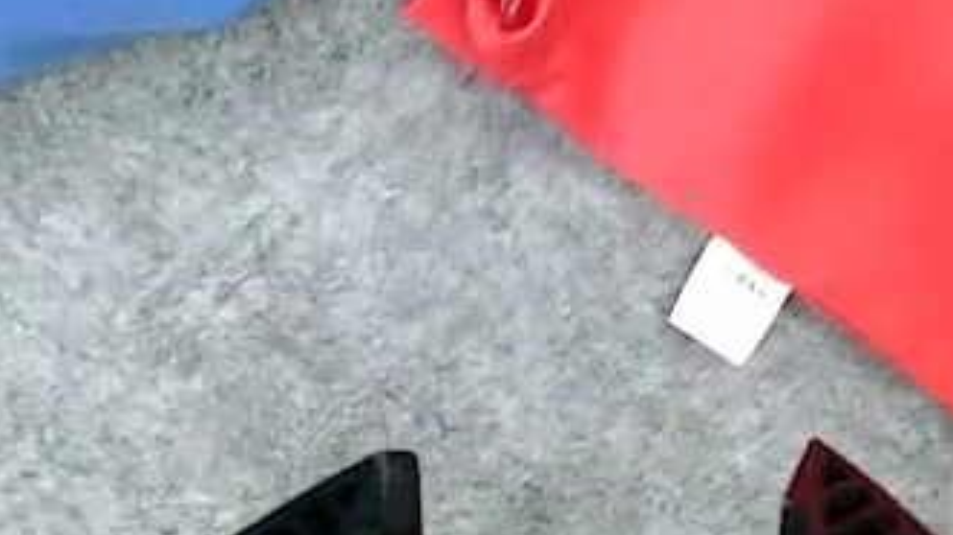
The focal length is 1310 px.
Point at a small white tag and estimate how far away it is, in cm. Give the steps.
Location: (732, 303)
Edges: (688, 276), (769, 330)
Apparent span = sqrt((769 - 688)^2 + (330 - 276)^2) = 97 px
Physical span ≈ 1.7 cm
Distance = focal length * physical span / apparent span = 1310 * 1.7 / 97 = 23.0 cm
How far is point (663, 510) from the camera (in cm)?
24.1
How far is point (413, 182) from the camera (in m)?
0.213
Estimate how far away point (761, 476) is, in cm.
23.7
